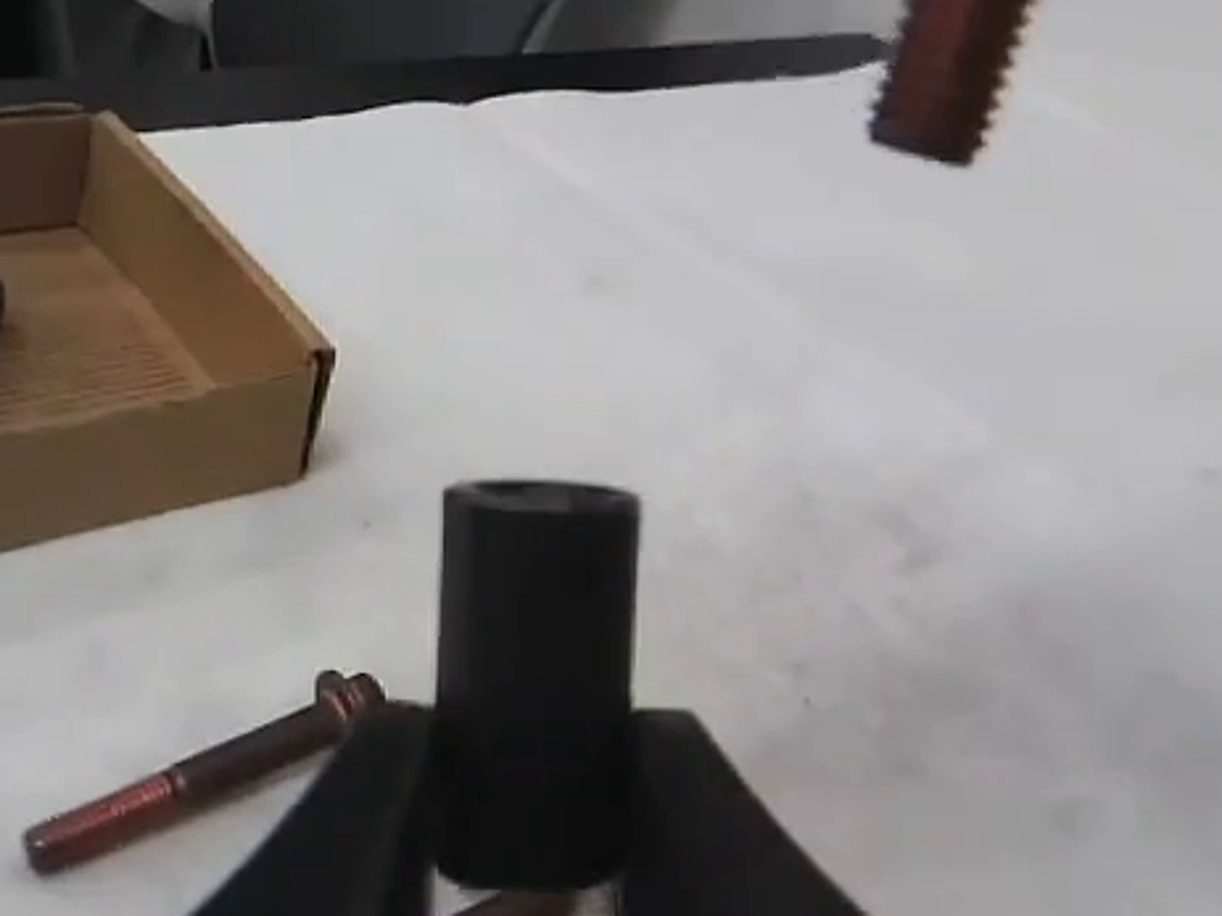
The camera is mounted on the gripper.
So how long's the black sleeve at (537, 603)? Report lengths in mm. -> 35
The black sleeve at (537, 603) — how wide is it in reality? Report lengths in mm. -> 17
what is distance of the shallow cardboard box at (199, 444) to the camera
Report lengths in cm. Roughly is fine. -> 32
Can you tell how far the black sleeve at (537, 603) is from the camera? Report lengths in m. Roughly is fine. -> 0.11
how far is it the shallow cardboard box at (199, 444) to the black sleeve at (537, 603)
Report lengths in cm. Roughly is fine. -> 23
